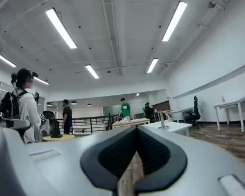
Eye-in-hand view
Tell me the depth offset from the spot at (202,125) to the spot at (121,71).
2.40 metres.
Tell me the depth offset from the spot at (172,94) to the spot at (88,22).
-2.61 metres.
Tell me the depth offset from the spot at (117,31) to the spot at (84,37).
0.35 metres.
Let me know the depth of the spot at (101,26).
2.14 metres.
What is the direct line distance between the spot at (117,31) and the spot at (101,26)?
0.53 metres.
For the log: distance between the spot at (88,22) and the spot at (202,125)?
5.31 metres.
